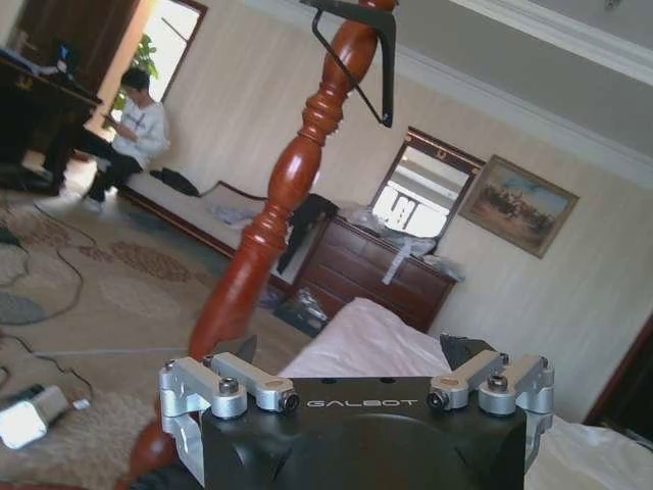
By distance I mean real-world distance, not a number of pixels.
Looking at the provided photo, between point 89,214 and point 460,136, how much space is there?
3.156 metres

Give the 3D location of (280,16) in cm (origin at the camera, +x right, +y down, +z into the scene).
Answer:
(-47.5, -227.2, 388.5)

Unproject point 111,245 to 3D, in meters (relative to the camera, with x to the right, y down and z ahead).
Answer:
(-1.476, -0.033, 2.717)

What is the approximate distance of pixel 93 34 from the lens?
3985 mm

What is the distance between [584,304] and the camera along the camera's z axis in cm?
343.6

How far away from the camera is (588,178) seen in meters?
3.417

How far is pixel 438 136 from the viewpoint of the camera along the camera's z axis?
3.635 metres

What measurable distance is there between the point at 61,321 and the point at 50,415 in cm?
65.8

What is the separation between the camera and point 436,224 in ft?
11.842

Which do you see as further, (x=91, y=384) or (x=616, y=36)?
(x=616, y=36)

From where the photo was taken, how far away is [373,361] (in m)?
1.057

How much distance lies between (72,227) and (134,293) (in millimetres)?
849

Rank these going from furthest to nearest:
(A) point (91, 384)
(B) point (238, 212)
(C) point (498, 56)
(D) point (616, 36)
(B) point (238, 212), (C) point (498, 56), (D) point (616, 36), (A) point (91, 384)

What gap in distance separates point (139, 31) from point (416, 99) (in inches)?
124.71

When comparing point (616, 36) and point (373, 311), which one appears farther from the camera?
point (616, 36)

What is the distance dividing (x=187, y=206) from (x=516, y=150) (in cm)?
286.5

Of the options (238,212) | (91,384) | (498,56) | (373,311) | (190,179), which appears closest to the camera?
(91,384)

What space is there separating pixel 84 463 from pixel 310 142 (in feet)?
3.516

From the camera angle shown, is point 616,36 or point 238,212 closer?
point 616,36

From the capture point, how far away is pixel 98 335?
1.680 m

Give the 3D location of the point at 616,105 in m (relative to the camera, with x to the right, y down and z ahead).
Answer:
(2.042, -1.028, 2.832)

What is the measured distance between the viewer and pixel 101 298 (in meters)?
1.975

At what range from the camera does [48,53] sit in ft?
12.137
